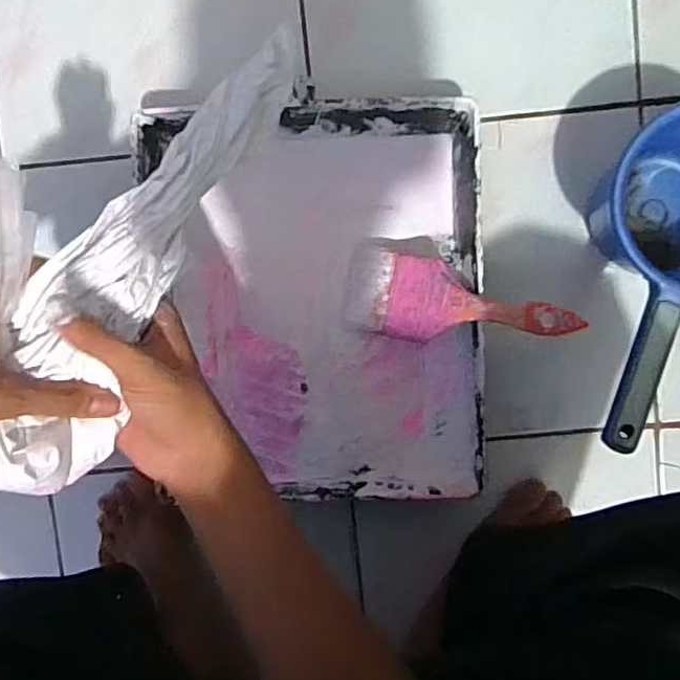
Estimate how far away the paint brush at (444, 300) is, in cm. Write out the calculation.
Edge pixels: (345, 320), (584, 320)
True size across the view ≈ 20.4 cm
Size in pixels = 584 − 345 = 239 px
Focal length ≈ 630 px
Distance = focal length × true size ÷ size in pixels = 630 × 20.4 ÷ 239 = 53.8 cm
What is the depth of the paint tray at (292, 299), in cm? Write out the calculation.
Edge pixels: (329, 98), (329, 499)
True size across the view ≈ 36.7 cm
Size in pixels = 499 − 98 = 401 px
Distance = focal length × true size ÷ size in pixels = 630 × 36.7 ÷ 401 = 57.7 cm
